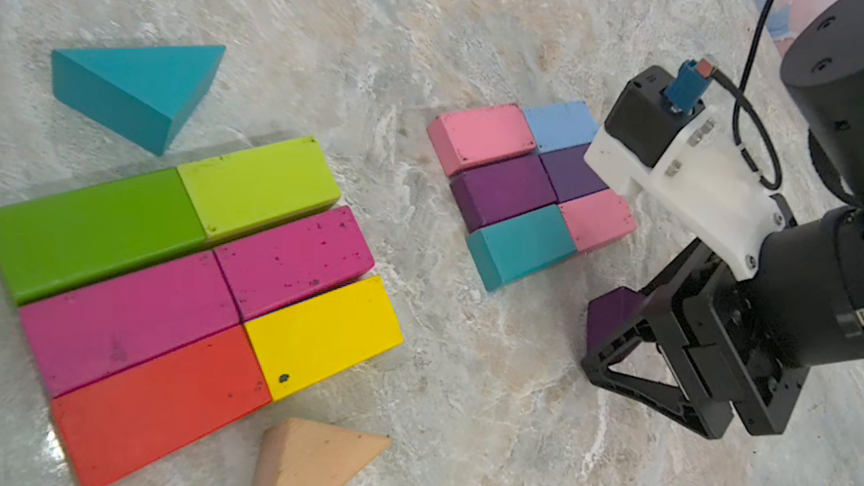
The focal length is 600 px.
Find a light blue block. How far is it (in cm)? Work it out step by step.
Location: (134, 89)
Edge pixels: (137, 48), (140, 146)
Span in the image = √((140 − 137)² + (146 − 48)²) = 98 px
True span ≈ 3.5 cm
Distance = focal length × true span ÷ span in the image = 600 × 3.5 ÷ 98 = 21.4 cm
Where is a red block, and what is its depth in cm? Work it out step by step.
Location: (140, 414)
Edge pixels: (144, 363), (178, 448)
Span in the image = √((178 − 144)² + (448 − 363)²) = 92 px
True span ≈ 2.9 cm
Distance = focal length × true span ÷ span in the image = 600 × 2.9 ÷ 92 = 18.9 cm
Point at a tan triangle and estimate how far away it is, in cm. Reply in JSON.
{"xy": [313, 458], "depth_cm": 20.8}
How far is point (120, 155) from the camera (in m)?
0.23
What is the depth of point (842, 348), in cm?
24.1
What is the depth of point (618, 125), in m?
0.27
